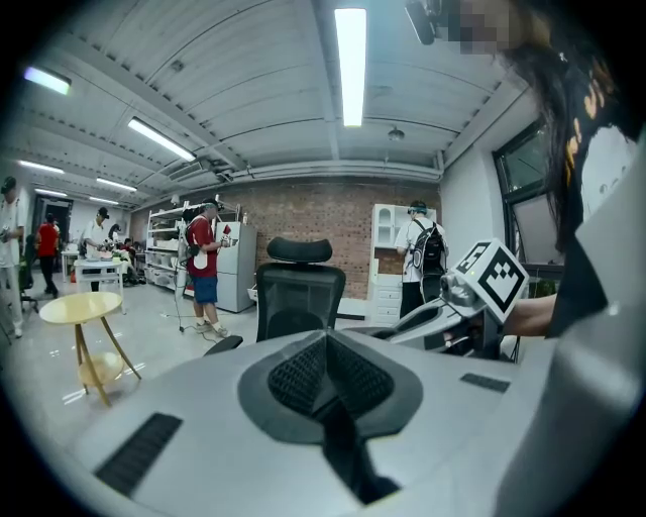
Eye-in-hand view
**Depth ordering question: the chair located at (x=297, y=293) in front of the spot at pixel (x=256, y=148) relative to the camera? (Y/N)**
Y.

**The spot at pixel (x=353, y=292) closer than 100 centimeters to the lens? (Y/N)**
N.

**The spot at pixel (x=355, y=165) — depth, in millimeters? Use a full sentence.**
The distance between the lens and the spot at pixel (x=355, y=165) is 2137 millimeters.

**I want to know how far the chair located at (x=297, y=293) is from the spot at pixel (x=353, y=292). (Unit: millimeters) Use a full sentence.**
Between the chair located at (x=297, y=293) and the spot at pixel (x=353, y=292), the distance is 1856 millimeters.

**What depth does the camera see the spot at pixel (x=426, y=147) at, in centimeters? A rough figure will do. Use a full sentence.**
The camera is separated from the spot at pixel (x=426, y=147) by 187 centimeters.

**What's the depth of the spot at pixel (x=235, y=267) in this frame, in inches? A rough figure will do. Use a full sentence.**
The spot at pixel (x=235, y=267) is at a depth of 88 inches.

